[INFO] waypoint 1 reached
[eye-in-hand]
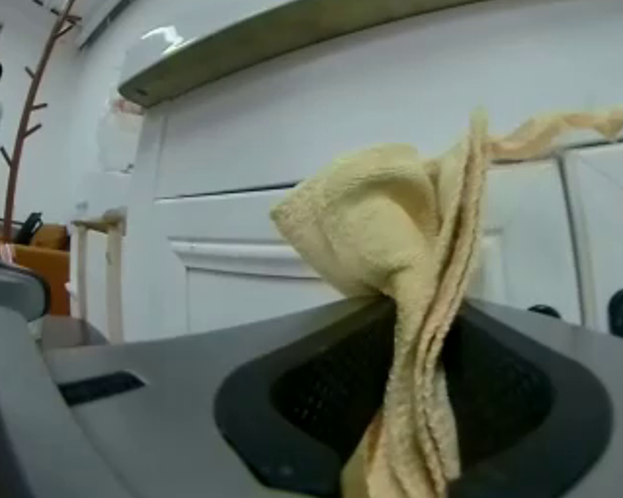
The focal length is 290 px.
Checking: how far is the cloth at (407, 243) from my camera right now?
Approximately 101 millimetres
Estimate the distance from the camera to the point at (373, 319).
Approximately 100 millimetres
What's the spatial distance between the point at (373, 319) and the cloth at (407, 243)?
Approximately 28 millimetres
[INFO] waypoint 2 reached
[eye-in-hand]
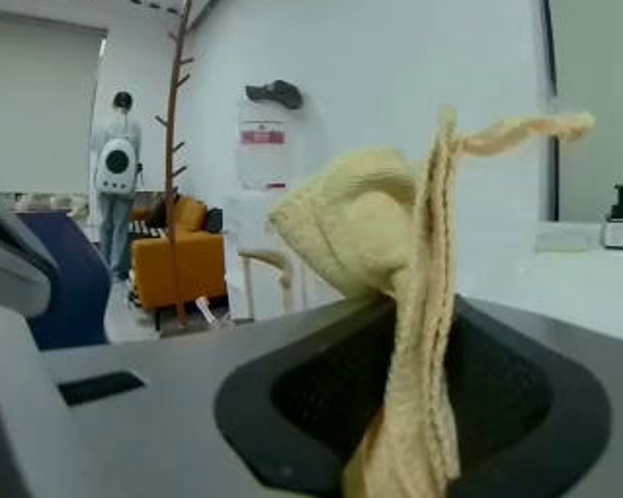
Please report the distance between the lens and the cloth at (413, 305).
Approximately 96 millimetres
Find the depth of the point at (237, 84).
Approximately 2006 millimetres
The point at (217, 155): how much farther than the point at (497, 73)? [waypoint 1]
Approximately 111 millimetres
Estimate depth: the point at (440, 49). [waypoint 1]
Approximately 116 millimetres
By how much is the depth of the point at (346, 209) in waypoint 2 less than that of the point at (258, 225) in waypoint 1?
68 millimetres
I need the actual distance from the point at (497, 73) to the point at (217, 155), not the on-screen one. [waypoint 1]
Approximately 189 millimetres
